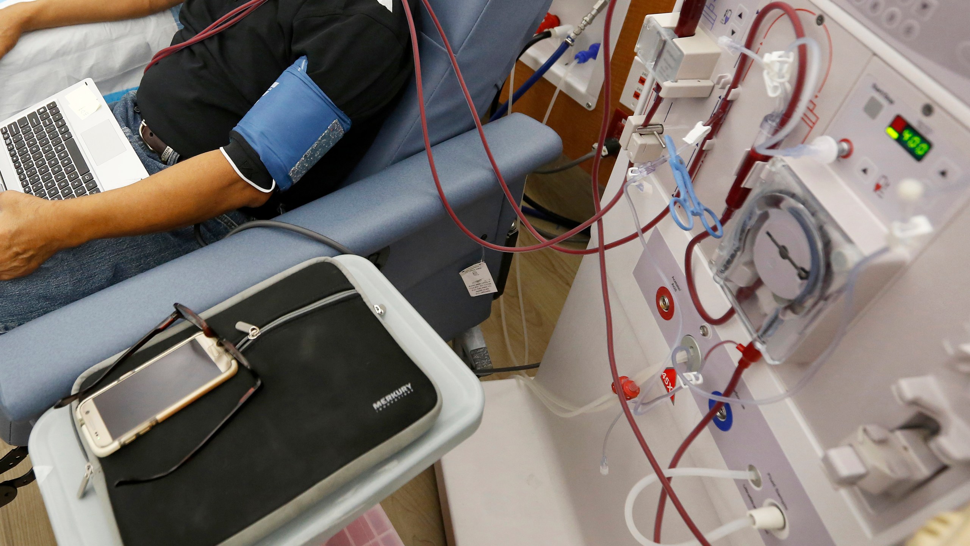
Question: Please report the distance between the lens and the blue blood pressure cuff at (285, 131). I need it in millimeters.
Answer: approximately 747 millimeters

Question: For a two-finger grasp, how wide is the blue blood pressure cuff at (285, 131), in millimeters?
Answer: approximately 140 millimeters

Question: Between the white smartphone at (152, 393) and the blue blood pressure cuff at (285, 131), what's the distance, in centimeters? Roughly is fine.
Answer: approximately 35 centimeters

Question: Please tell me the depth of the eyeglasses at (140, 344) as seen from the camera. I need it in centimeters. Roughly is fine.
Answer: approximately 55 centimeters

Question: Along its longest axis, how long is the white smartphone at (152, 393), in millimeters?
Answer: approximately 136 millimeters

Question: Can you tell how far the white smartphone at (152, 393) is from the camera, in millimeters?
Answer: approximately 518 millimeters

